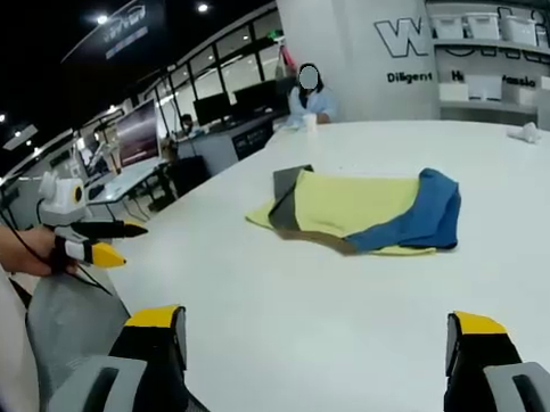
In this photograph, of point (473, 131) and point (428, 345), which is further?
point (473, 131)

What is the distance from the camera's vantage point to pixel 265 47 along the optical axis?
11.138 ft

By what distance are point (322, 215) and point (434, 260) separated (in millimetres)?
219

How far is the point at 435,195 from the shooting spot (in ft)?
1.111

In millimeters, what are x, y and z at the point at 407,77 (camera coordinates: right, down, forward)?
(1393, -1420, 2085)

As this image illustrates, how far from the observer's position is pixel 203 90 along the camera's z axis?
15.514 feet

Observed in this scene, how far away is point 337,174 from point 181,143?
277.5cm

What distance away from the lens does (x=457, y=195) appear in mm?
347

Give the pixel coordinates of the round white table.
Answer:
(549, 261)

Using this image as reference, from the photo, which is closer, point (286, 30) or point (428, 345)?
point (428, 345)

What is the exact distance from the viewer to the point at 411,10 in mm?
1617

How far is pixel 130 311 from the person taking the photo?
0.350 m

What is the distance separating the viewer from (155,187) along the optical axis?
12.816 feet

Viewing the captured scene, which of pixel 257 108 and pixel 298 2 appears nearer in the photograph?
pixel 298 2

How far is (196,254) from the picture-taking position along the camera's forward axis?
0.455 meters

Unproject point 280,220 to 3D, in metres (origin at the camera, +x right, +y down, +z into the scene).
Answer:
(0.011, 0.027, 0.463)

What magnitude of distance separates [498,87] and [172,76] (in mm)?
6376

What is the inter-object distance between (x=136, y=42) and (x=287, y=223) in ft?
2.790
